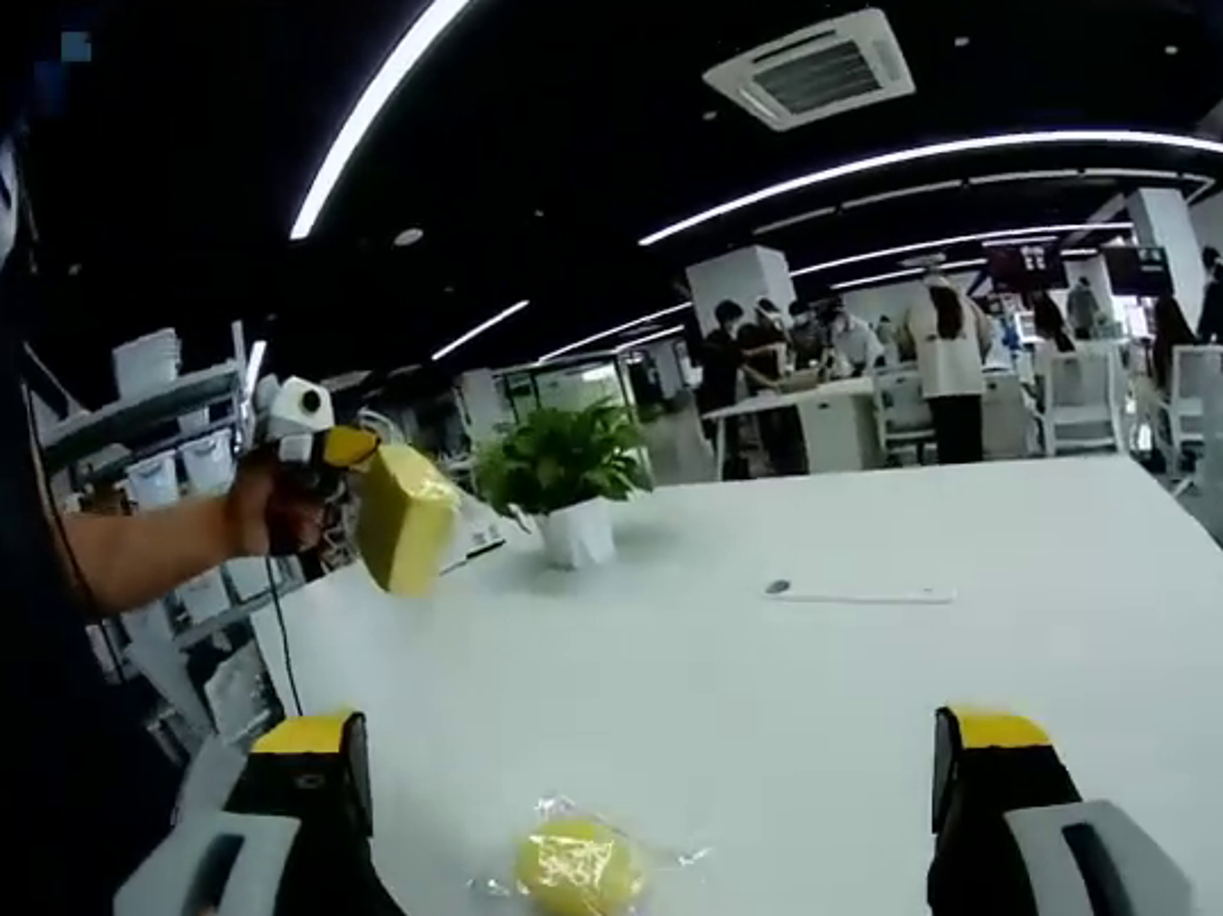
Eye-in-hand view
In a depth map where nearer surfaces are rendered brighter, which of the flatter yellow block @ <408, 498> or the green plant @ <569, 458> would appear brighter? the flatter yellow block
Photographed from the same distance, which would take up more pixels in the image, the green plant or the flatter yellow block @ <408, 498>? the green plant
If the flatter yellow block @ <408, 498> were laid flat and centered on top of the green plant, would it overhang the edges? no
To put the flatter yellow block @ <408, 498> dead centre, is aiming the camera a bit more to the right the correct fix? no
